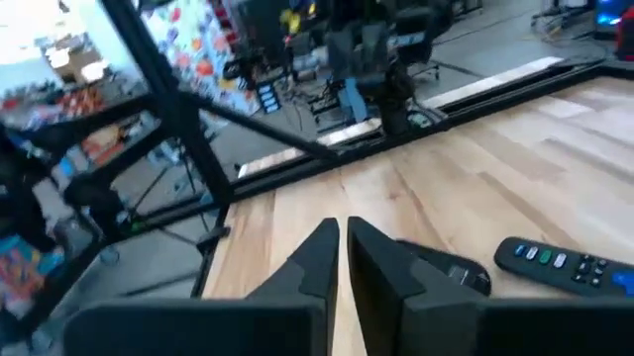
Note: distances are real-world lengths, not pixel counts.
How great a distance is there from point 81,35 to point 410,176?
387.7 cm

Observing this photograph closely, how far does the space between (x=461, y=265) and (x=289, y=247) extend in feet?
0.755

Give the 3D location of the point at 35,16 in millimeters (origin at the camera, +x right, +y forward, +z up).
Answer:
(-2614, 2972, 1516)

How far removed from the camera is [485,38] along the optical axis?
368.1 cm

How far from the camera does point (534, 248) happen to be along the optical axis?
293 millimetres

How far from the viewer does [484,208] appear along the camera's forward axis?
38.5cm

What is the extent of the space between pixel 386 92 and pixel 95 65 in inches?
146.51

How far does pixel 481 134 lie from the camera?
533 millimetres

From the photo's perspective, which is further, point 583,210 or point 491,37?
point 491,37

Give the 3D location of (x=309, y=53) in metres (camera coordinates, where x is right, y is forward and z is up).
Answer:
(-0.008, 0.421, 0.164)

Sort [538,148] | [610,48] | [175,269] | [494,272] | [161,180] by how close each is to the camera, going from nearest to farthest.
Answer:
[494,272] < [538,148] < [175,269] < [610,48] < [161,180]

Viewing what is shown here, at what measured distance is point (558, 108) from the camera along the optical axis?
1.704 ft

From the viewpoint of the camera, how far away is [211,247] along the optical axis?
1.714 ft

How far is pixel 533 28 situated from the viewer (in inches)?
130.98

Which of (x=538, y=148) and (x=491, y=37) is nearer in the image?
(x=538, y=148)

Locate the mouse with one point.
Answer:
(448,269)

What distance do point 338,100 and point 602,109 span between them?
262.4cm

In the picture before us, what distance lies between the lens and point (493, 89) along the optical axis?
25.02 inches
